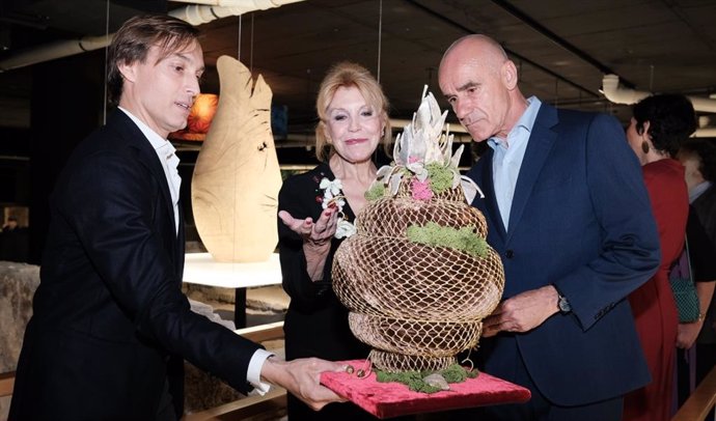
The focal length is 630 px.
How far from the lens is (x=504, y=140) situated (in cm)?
174

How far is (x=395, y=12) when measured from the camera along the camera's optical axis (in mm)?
5262

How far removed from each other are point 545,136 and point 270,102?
94.8 inches

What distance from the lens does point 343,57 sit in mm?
5996

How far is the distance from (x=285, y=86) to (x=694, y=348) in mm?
4306

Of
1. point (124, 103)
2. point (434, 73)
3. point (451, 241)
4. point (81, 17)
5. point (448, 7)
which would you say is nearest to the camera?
point (451, 241)

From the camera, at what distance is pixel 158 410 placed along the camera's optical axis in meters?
1.46

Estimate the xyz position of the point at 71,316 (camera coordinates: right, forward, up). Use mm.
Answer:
(-590, 1293, -219)

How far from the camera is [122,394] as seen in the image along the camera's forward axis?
4.35 ft

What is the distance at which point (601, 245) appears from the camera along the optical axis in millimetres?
1565

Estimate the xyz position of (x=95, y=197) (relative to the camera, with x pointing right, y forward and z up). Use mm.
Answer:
(-515, 1235, 25)

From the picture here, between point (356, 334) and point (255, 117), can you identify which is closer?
point (356, 334)

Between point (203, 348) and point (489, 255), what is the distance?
587 millimetres

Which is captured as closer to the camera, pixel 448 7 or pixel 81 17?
pixel 81 17

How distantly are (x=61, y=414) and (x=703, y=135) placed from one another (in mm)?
9916

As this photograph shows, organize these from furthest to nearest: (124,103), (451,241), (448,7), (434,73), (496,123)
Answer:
(434,73)
(448,7)
(496,123)
(124,103)
(451,241)

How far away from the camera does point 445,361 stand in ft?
4.05

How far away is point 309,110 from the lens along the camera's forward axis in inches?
246

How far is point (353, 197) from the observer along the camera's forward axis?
6.49 ft

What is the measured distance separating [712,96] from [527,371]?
7694mm

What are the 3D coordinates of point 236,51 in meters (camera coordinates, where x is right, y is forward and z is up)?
(-0.75, 3.85, 0.98)

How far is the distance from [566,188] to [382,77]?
237 inches

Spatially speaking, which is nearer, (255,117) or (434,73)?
(255,117)
